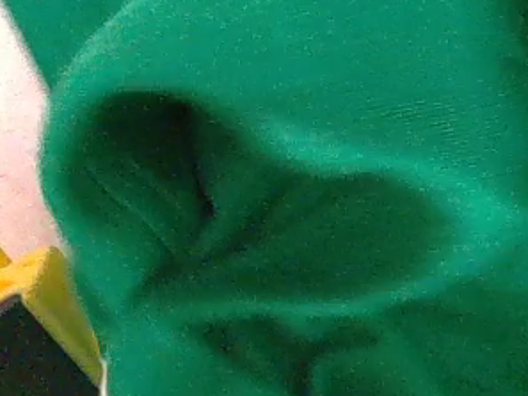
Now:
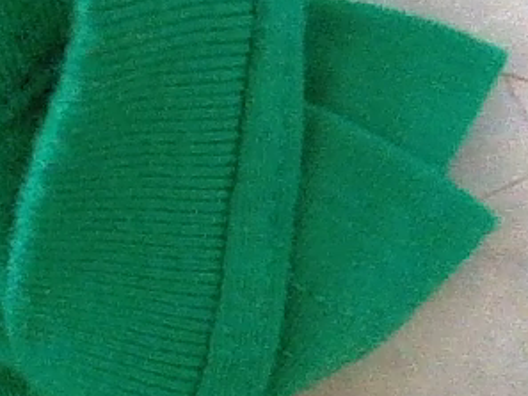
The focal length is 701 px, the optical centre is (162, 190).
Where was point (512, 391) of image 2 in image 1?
out of view
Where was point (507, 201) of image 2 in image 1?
out of view
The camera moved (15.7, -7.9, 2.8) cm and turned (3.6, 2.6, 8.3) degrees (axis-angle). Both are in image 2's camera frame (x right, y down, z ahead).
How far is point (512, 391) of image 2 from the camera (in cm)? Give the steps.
In image 1: out of view, so can't triangulate
Depth ≈ 7.8 cm
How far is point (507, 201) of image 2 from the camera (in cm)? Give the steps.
In image 1: out of view, so can't triangulate
Depth ≈ 7.3 cm
